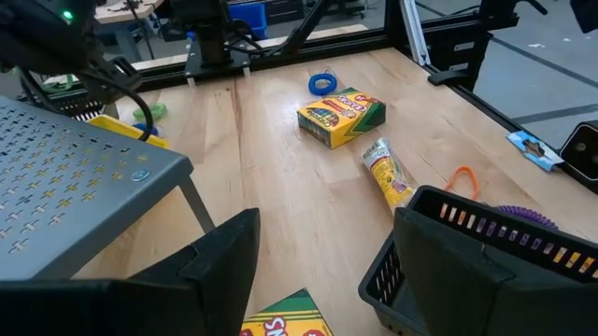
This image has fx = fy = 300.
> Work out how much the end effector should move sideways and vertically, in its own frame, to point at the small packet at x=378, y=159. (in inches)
The gripper should go 2.7 inches to the right and 1.6 inches down.
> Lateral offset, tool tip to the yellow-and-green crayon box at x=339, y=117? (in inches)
1.5 inches to the right.
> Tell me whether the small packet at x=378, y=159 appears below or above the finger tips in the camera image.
In the camera image, the small packet at x=378, y=159 is above the finger tips.
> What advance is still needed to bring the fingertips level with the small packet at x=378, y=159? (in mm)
Roughly 203 millimetres ahead of the tips.
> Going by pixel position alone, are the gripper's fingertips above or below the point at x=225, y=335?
The gripper's fingertips appear above the point at x=225, y=335 in the 2D image.
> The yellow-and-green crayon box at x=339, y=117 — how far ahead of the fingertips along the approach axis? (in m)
It's 0.291 metres.
